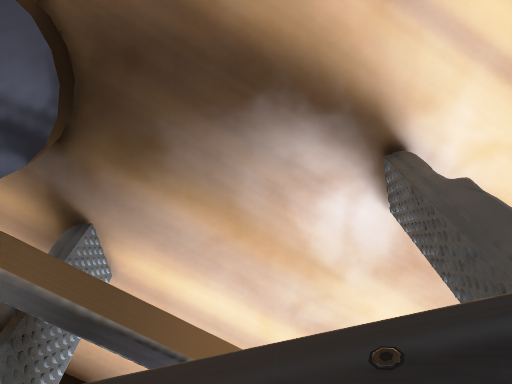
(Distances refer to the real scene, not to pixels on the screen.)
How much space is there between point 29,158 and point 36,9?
47 mm

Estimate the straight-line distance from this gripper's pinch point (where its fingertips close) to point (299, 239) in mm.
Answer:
24

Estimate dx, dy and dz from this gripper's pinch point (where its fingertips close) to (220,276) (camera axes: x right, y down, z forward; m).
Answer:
(-0.009, 0.024, 0.008)

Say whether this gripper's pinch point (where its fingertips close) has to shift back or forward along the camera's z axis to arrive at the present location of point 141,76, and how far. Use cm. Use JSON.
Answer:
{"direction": "back", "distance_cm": 1.9}

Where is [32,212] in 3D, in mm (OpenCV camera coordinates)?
(-84, 8, 182)

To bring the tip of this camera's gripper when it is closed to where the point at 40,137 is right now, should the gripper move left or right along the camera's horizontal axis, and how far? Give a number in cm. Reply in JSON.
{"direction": "left", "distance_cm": 6.5}

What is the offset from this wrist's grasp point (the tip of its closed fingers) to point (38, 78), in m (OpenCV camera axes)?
(-0.062, -0.045, -0.035)

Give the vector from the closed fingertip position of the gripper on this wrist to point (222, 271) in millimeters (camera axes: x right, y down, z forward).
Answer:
(-8, 22, 8)

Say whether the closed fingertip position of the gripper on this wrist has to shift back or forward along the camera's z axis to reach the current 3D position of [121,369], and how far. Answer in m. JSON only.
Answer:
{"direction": "forward", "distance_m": 0.022}

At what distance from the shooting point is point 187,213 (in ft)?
0.604

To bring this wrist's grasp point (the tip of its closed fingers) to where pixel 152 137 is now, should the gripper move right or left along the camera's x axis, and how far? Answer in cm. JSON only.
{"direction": "left", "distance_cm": 3.2}

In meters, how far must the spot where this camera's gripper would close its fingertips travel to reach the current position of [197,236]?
0.019

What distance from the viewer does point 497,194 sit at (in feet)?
0.609

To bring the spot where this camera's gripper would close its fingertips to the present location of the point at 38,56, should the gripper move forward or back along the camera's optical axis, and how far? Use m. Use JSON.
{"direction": "back", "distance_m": 0.037}

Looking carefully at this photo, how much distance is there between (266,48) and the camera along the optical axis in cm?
16.5

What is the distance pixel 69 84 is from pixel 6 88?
1.9 centimetres

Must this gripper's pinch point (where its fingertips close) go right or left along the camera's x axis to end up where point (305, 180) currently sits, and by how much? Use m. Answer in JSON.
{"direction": "right", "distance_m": 0.023}

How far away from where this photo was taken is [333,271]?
19.5 centimetres

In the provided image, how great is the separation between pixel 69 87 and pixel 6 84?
19 millimetres

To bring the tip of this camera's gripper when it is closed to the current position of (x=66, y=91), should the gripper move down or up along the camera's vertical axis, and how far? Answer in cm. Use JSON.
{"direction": "up", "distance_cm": 4.3}
